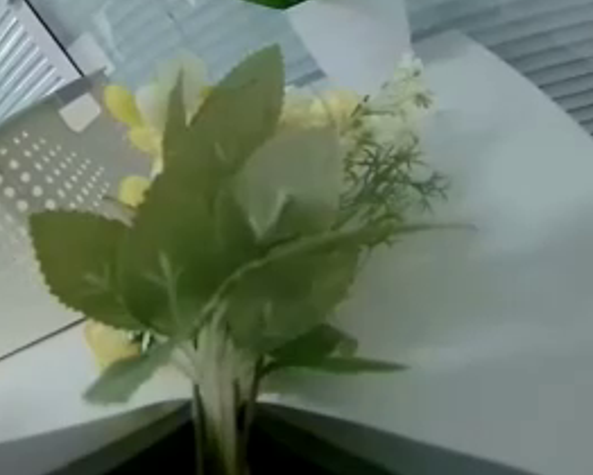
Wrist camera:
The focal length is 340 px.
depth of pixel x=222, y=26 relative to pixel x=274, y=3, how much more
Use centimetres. ~11.8 cm
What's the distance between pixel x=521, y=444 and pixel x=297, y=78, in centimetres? ~42.7 cm
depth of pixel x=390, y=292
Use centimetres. ~14.8 cm
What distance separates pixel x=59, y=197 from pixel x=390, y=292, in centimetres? ~20.1 cm
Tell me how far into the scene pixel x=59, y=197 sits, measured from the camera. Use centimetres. ~18.6 cm
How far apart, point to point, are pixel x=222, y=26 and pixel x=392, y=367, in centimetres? ~41.8 cm
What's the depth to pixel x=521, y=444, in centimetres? ~8.8 cm
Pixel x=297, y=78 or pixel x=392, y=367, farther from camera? Pixel x=297, y=78
